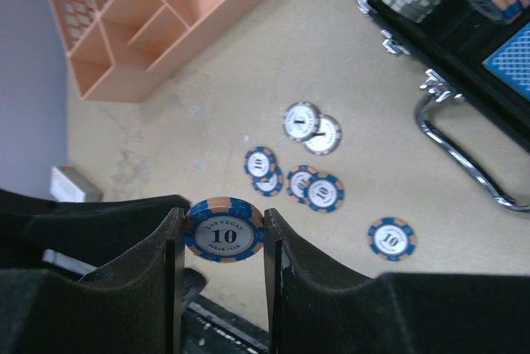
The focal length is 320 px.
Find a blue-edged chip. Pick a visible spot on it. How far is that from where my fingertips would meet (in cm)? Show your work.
Where the fingertips would meet: at (226, 214), depth ≈ 15.0 cm
Blue-edged chip: at (391, 235), depth ≈ 28.6 cm
Forward = object depth − fingertip depth = 28.6 − 15.0 = 13.6 cm
Right of the fingertips ≈ 14.7 cm
Down from the fingertips ≈ 3.3 cm
Straight-line distance = √(forward² + right² + down²) = √(13.6² + 14.7² + 3.3²) = 20.3 cm
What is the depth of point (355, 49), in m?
0.286
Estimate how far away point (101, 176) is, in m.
0.558
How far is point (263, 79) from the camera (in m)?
0.345
